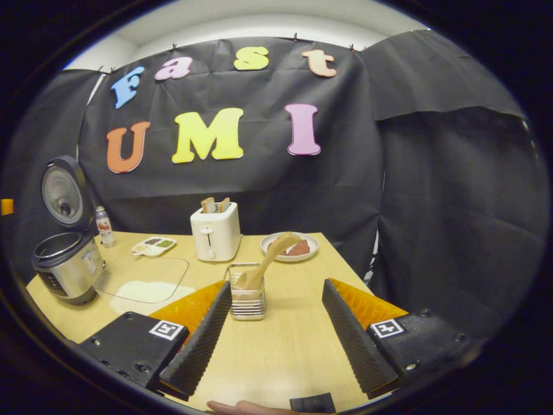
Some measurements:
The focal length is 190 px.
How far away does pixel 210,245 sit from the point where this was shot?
Around 52.2 centimeters.
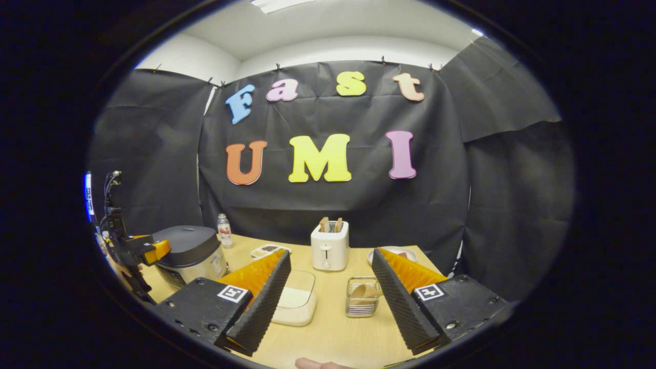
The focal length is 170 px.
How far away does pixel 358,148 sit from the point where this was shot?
Around 86.8 centimeters.
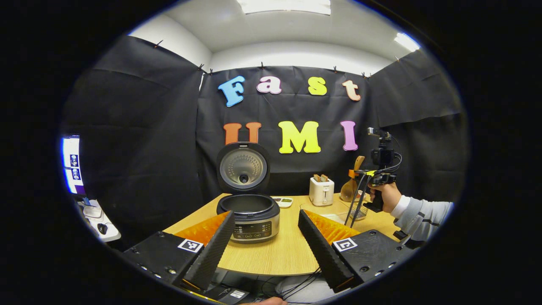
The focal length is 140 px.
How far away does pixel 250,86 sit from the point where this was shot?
Around 105.1 centimeters.
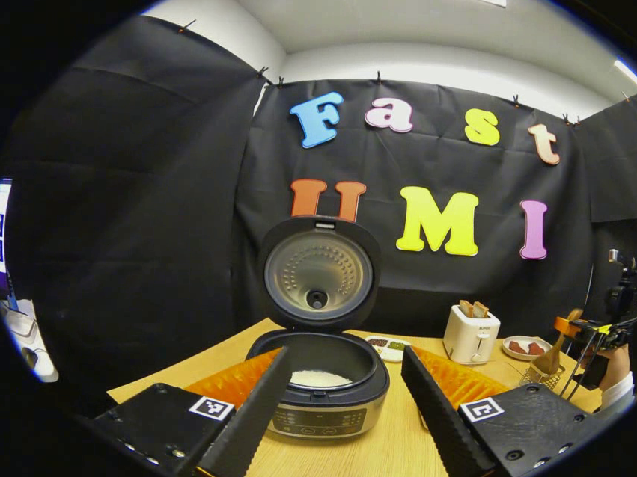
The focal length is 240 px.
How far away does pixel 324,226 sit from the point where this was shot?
Around 37.9 centimeters.
